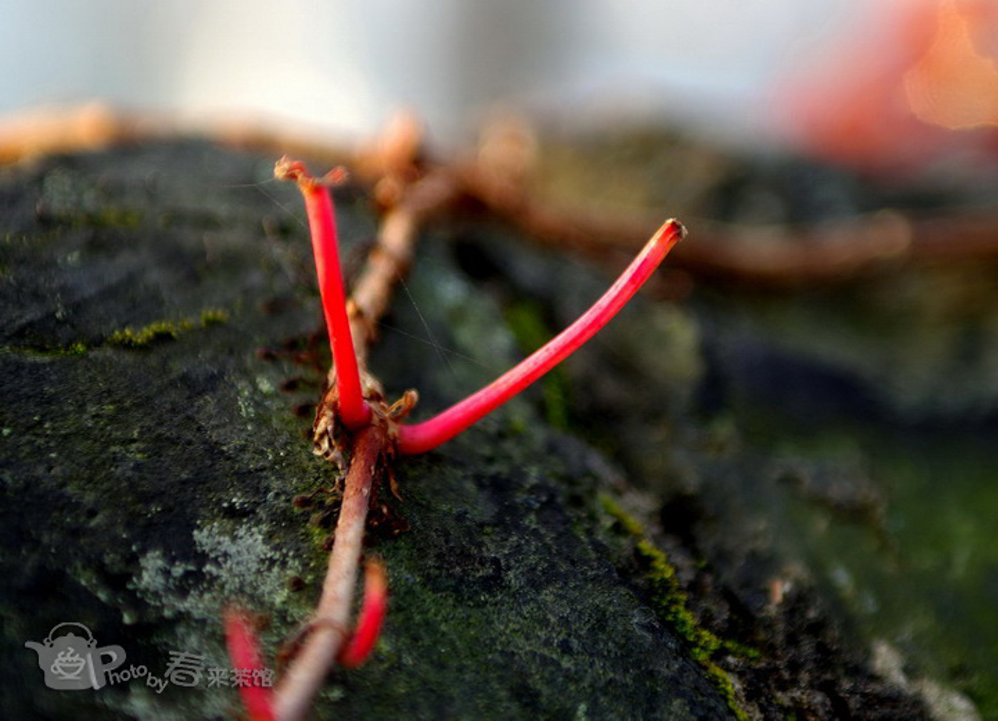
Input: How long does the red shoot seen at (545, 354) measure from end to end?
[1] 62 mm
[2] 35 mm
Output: 2
